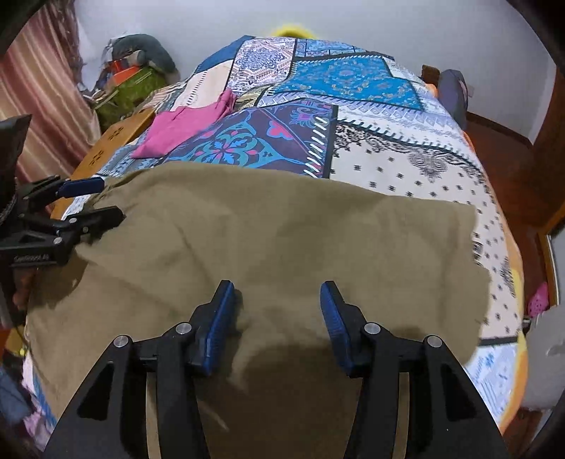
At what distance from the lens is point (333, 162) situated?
19.8 centimetres

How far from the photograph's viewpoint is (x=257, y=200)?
142 mm

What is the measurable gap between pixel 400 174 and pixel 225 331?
20.3 cm

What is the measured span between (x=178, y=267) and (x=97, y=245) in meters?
0.09

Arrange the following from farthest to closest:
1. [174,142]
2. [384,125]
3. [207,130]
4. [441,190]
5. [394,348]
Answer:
[174,142]
[207,130]
[384,125]
[441,190]
[394,348]

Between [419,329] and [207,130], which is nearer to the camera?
[419,329]

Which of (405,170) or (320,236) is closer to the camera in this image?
(320,236)

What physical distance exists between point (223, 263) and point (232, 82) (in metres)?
0.53

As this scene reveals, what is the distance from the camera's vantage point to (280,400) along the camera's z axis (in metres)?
0.08

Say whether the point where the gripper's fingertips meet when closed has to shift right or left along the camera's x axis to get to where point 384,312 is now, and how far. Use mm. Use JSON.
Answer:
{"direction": "right", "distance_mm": 57}

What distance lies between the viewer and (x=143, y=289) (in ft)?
0.37

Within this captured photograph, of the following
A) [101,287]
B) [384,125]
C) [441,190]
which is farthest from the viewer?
[384,125]

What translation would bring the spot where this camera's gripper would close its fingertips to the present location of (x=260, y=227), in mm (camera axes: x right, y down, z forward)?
(-11, -40, 3)

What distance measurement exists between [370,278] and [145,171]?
213mm

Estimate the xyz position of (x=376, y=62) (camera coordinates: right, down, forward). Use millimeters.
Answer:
(227, -388, 340)

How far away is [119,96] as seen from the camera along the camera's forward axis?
961 millimetres

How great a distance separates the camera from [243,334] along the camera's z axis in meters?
0.10

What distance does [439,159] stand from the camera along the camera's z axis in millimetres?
184

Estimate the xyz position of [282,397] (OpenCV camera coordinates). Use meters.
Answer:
(0.003, 0.078, 0.082)

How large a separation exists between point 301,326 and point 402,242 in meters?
0.09

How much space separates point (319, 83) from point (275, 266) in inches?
13.94

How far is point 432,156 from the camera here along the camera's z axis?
18.7 centimetres

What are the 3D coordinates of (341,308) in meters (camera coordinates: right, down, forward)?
(0.028, 0.032, 0.088)

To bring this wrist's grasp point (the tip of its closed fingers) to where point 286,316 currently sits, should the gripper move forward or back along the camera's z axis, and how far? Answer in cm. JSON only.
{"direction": "back", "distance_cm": 2.4}

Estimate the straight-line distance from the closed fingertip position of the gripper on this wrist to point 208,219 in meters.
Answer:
0.07

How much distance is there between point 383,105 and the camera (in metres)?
0.26
